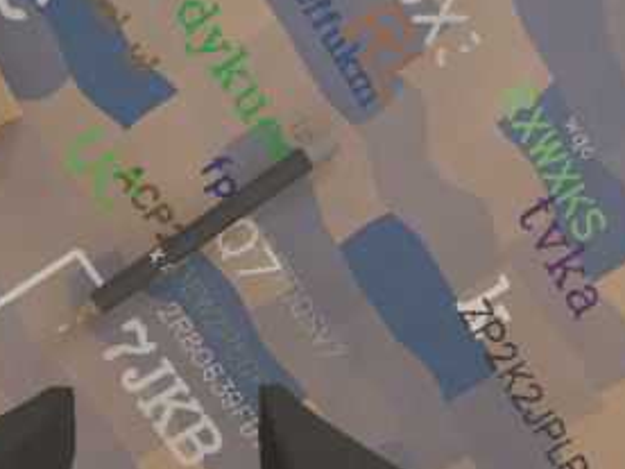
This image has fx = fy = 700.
Input: Checking: how far is the pencil at [207, 227] from my camera right now in cm? Leave out the unit.
Output: 25.1
Input: How far is the point at [114, 46] from me, looking through this camera in cm? Leave out the unit.
Output: 24.0
Input: Is the point at [361, 205] less than 40 cm from the camera? Return a boolean.
Output: true
Input: Estimate the camera's range to the point at [621, 408]. [cm] Leave out the unit.
Output: 30.1
Input: Using depth, how far is the point at [617, 415] from the pencil at [207, 227] in cm? Leave out the unit.
Output: 18.1
Input: How far away from the viewer does the point at [537, 254] sit in cm? Leave out the unit.
Output: 28.1
Input: distance from camera to the point at [617, 415] in cm? Leave out the unit.
Output: 30.1
Input: How far into the scene is the point at [440, 39], counting from the camera in cm? Leave out the unit.
Output: 25.7
